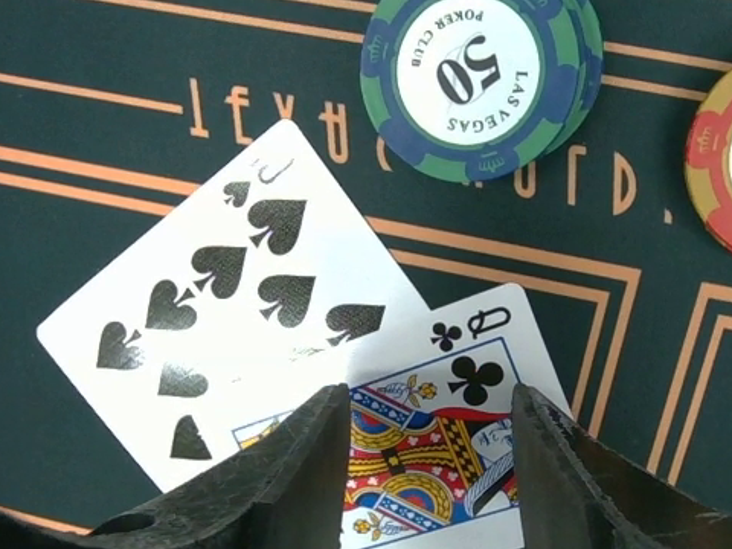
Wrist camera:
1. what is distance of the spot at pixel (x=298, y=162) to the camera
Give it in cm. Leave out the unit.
15
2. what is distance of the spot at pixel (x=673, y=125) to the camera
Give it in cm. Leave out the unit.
13
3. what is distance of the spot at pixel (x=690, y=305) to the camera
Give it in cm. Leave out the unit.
13
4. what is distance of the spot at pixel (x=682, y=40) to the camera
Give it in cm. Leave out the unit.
13
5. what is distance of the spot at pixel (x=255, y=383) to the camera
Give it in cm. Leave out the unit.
16
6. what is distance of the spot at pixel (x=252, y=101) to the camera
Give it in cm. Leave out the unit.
15
